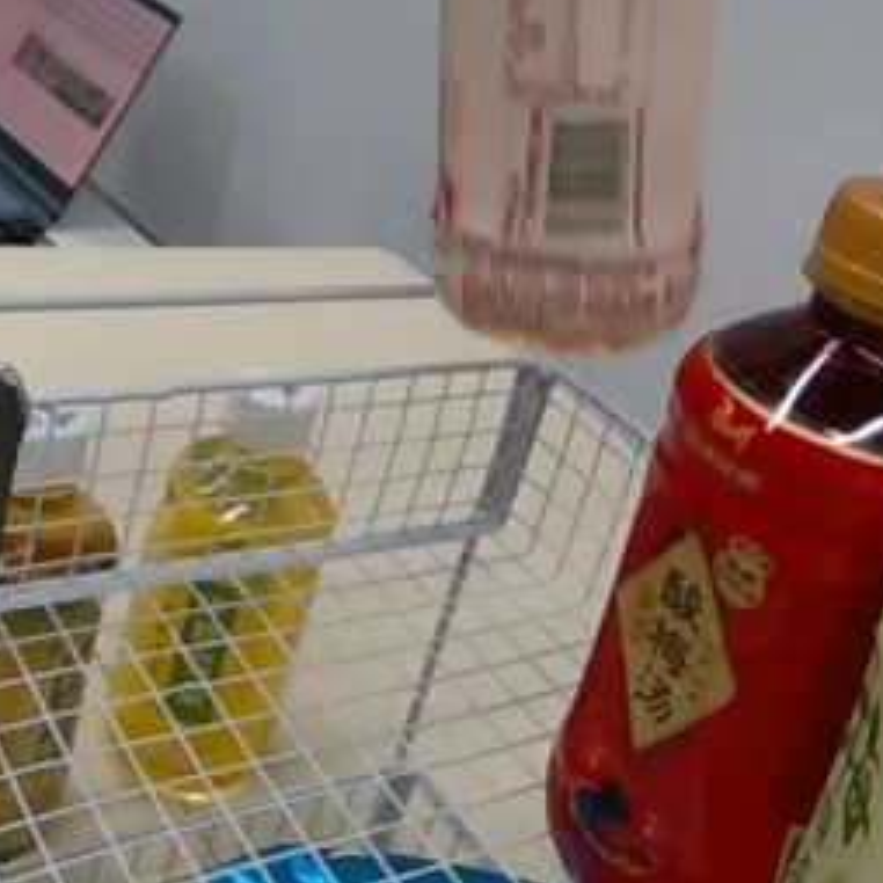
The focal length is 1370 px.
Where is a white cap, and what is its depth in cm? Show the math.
Location: (276, 415)
Opposite edges: (227, 420), (314, 420)
Apparent size = 314 - 227 = 87 px
Actual size ≈ 3.0 cm
Distance = focal length · actual size / apparent size = 1370 · 3.0 / 87 = 47.2 cm
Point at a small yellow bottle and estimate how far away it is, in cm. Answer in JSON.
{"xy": [196, 690], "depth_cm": 46.6}
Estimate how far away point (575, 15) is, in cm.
27.5
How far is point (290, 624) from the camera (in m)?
0.477
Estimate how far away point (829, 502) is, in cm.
25.4
